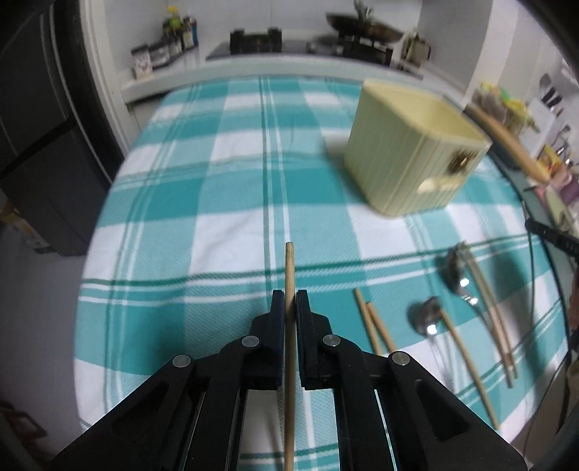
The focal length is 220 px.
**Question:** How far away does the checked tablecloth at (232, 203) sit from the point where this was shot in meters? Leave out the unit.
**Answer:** 0.257

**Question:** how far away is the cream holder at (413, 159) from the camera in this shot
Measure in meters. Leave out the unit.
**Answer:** 0.183

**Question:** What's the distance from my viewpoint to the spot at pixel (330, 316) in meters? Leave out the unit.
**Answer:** 0.196

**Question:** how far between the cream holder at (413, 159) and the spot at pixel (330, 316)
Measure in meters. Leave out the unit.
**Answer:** 0.171

